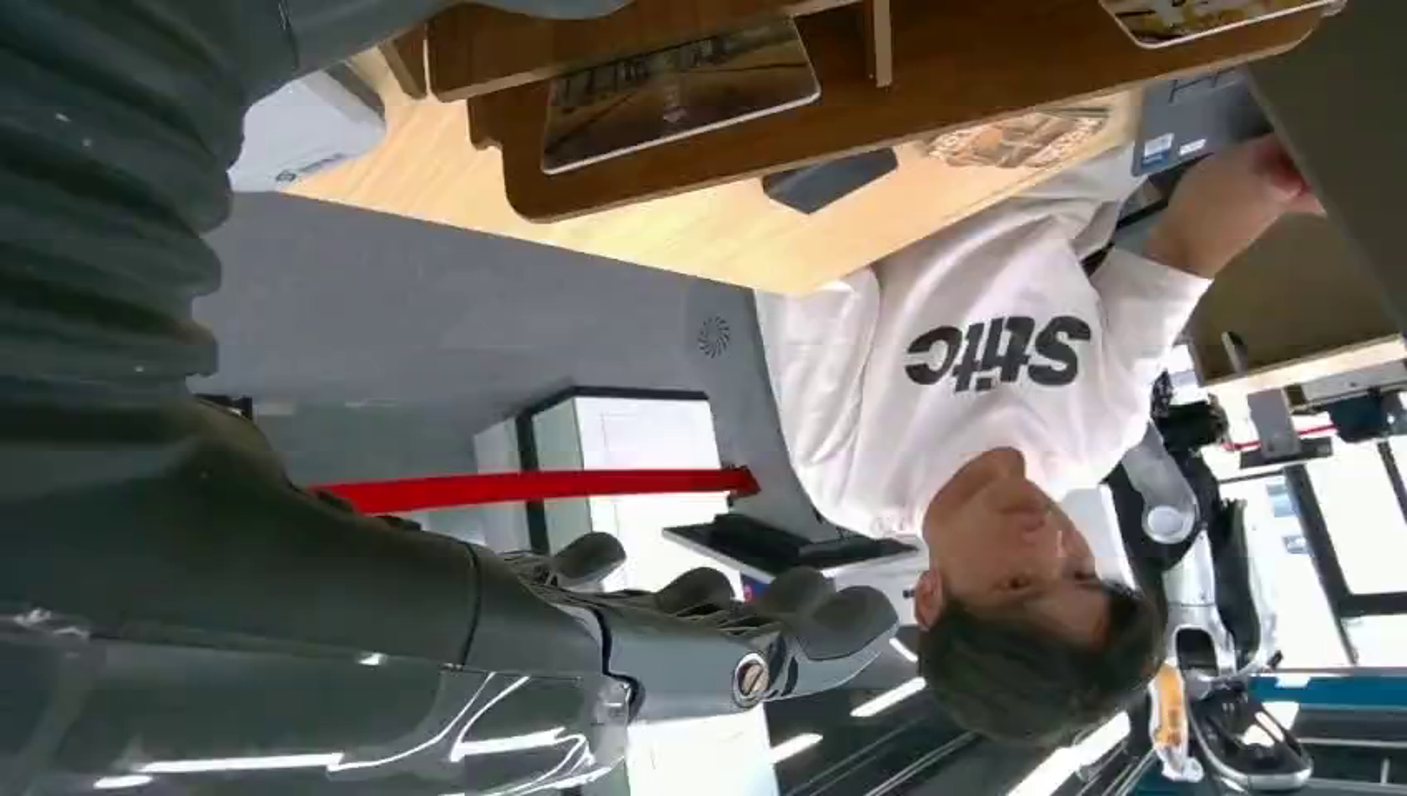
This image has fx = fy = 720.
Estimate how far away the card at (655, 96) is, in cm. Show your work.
Physical size ~ 5.6 cm
Edges: (543, 128), (806, 54)
Apparent size = sqrt((806 - 543)**2 + (128 - 54)**2) = 273 px
Distance = focal length * physical size / apparent size = 720 * 5.6 / 273 = 14.8 cm
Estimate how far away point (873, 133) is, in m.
0.17
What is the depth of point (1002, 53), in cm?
17.3
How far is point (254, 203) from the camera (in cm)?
169.7
